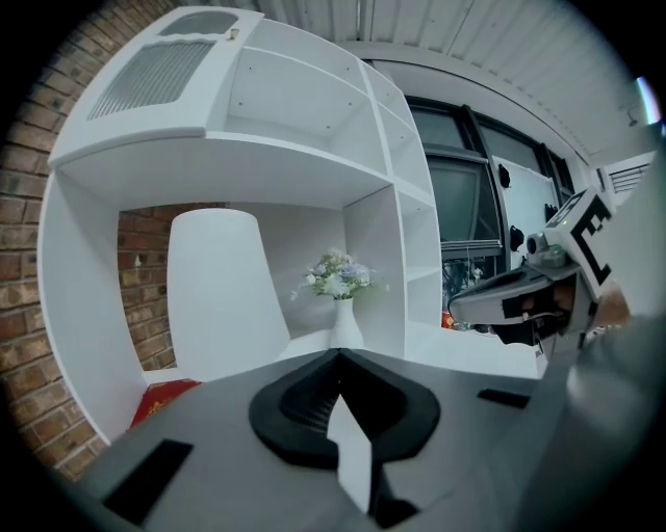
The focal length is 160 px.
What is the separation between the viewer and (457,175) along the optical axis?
3.312 feet

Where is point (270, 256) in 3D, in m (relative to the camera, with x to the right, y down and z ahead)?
(-0.357, -0.067, 0.806)

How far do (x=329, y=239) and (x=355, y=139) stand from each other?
1.506 ft

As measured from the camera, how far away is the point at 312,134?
0.48 m

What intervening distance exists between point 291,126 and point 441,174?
122.1 cm

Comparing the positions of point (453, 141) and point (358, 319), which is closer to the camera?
point (358, 319)

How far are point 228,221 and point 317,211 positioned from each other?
0.67m

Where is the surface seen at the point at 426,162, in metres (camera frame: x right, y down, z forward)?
(0.358, -0.424, 0.506)

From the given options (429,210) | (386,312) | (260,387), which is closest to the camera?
(260,387)

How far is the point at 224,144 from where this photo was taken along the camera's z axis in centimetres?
16.6

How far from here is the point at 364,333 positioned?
51.5 centimetres

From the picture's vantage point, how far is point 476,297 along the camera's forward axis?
0.377ft

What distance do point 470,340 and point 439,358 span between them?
173 millimetres

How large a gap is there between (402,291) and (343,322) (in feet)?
0.60

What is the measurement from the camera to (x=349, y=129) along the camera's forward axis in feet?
1.39

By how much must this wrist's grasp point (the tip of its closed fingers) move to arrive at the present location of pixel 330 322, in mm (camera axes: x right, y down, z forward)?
(-39, 230, 683)

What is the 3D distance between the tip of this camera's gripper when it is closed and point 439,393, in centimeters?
7.3

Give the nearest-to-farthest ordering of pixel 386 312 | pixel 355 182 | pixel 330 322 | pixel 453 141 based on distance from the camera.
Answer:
pixel 355 182, pixel 386 312, pixel 330 322, pixel 453 141

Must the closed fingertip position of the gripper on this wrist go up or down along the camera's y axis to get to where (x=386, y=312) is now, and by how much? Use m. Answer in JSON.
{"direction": "down", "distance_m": 0.073}

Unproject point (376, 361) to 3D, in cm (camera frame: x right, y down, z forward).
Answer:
(2.3, 5.4, 8.1)

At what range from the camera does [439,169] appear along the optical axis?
1.04 meters

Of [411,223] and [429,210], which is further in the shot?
[411,223]

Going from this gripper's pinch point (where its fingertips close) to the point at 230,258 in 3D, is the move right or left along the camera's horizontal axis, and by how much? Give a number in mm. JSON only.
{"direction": "left", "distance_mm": 119}

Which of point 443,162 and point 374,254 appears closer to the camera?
point 374,254

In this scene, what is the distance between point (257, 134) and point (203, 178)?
291mm

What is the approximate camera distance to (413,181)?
0.55 metres

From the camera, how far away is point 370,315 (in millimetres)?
483
